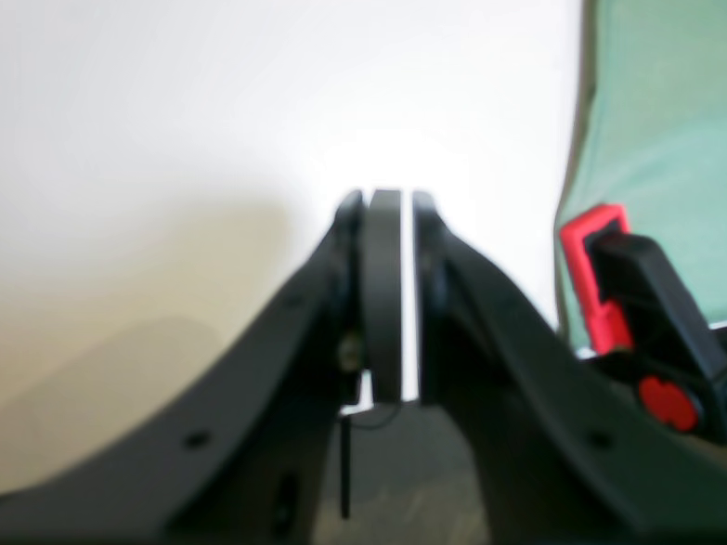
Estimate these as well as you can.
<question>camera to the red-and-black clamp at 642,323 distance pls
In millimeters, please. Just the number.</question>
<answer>201</answer>
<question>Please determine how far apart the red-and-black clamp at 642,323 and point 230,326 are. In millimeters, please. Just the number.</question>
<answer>161</answer>
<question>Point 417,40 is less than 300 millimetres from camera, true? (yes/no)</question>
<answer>yes</answer>
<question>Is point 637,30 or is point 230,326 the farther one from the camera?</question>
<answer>point 637,30</answer>
